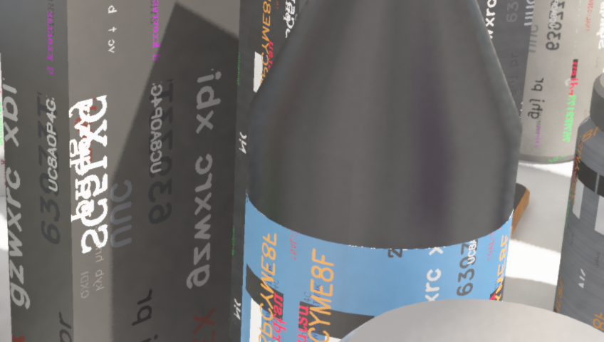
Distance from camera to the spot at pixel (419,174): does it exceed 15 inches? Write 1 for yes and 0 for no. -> 0
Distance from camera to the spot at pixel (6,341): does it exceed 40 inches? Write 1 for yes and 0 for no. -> 0
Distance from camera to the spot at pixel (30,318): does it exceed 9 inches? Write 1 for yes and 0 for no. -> 1
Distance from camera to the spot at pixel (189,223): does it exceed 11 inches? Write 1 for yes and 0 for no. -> 1
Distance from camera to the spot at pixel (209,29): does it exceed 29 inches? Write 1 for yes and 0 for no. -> 0
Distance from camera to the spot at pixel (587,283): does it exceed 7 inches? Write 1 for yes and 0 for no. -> 1
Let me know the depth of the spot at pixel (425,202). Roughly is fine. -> 11 inches
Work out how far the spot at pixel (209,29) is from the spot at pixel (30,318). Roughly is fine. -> 5 inches
